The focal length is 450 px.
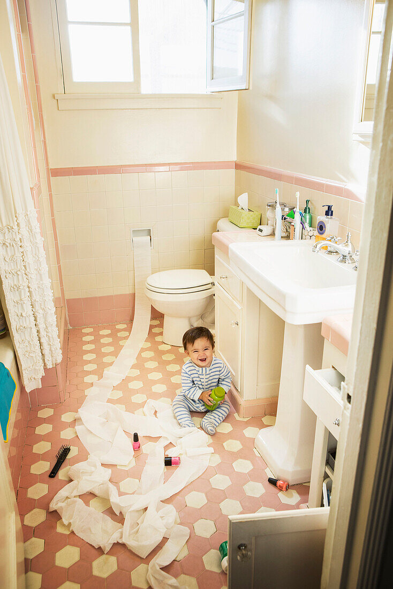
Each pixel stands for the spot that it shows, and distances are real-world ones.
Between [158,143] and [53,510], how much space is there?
2.46m

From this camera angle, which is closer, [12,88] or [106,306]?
[12,88]

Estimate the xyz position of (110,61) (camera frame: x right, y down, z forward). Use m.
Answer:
(-0.58, -1.57, 3.04)

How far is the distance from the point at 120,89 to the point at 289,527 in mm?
2904

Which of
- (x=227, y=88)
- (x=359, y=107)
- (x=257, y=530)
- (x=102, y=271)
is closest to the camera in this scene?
(x=257, y=530)

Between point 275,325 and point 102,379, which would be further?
point 102,379

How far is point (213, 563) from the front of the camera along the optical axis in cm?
158

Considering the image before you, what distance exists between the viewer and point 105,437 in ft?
7.32

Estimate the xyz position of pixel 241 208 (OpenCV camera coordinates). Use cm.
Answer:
(32, -60, 317)

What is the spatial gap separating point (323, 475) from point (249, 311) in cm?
83

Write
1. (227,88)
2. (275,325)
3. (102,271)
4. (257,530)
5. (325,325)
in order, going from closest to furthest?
(257,530), (325,325), (275,325), (227,88), (102,271)

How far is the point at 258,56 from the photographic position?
9.13 ft

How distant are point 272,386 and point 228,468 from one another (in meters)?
0.52

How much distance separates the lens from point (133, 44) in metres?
3.03

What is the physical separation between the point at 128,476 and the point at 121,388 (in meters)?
0.73

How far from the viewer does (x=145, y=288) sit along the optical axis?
3260 millimetres

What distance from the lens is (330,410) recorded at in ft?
4.59

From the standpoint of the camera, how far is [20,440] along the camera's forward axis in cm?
213

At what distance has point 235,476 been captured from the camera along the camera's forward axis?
77.7 inches

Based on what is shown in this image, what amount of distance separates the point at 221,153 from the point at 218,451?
2203mm

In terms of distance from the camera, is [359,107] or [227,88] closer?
[359,107]

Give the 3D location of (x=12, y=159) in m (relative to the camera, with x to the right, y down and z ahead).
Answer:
(-0.78, -0.57, 1.91)

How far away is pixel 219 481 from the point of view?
6.39 ft
